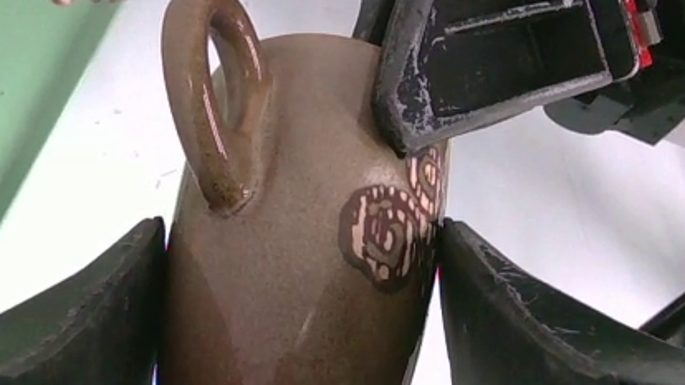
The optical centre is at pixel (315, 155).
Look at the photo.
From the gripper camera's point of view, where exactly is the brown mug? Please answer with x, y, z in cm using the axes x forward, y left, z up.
12.1, 0.2, -1.4
